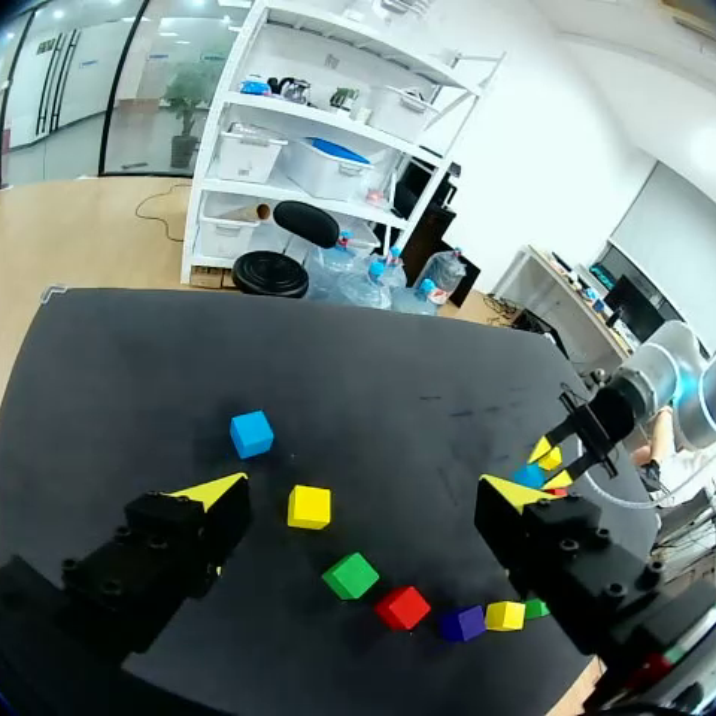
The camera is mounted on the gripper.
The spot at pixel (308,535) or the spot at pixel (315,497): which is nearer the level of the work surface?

The spot at pixel (308,535).

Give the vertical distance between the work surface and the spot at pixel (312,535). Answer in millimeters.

About 0 millimetres.

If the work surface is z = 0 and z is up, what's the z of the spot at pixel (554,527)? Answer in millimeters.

About 227 millimetres.

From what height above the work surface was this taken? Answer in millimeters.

About 274 millimetres.

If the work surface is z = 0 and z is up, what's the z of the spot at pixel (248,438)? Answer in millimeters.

About 29 millimetres.

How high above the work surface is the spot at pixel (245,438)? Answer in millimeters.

About 29 millimetres.

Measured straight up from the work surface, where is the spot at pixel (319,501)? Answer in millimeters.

About 30 millimetres.

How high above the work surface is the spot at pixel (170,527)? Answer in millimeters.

About 195 millimetres.

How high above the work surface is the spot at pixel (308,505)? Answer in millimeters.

About 29 millimetres.

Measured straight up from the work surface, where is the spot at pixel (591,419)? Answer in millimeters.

About 137 millimetres.

